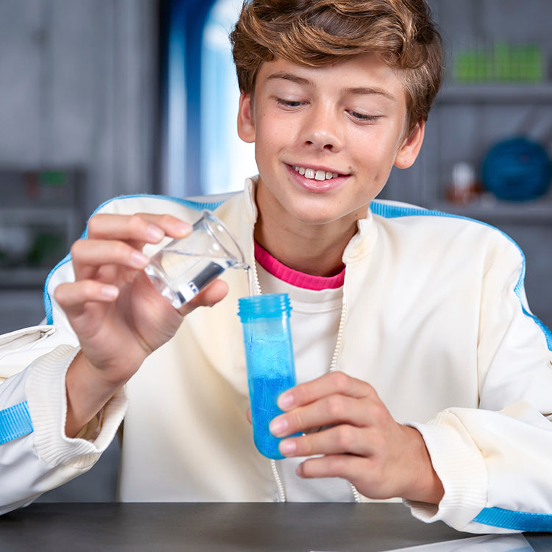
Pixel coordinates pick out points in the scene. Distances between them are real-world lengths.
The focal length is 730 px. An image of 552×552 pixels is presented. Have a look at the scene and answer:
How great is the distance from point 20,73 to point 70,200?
0.61 metres

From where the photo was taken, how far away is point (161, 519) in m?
0.88

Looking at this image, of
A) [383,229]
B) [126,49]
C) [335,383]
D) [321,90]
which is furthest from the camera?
[126,49]

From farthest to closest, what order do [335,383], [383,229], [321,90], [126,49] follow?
[126,49]
[383,229]
[321,90]
[335,383]

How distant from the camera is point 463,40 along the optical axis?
3.29 m

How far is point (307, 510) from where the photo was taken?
923mm

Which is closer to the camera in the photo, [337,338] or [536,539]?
[536,539]

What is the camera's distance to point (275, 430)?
76cm

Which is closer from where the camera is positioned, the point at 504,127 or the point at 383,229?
the point at 383,229

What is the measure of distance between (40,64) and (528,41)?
7.30 feet

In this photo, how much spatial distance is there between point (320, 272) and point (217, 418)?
0.31 metres

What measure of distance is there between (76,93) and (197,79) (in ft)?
2.01

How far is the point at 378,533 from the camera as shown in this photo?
83 cm

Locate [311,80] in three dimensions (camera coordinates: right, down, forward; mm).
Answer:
(53, -290, 1085)

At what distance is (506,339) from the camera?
3.81ft

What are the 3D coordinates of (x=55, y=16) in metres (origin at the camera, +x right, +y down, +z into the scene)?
(-1.00, -1.18, 3.32)

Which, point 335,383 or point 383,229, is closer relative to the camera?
point 335,383

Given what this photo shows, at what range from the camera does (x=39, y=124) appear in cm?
340

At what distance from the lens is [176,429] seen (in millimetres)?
1216

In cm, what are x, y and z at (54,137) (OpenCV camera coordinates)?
(-103, -65, 341)

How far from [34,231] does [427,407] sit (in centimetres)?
262

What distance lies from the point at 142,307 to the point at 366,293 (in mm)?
500

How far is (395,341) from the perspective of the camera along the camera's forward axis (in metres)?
1.22
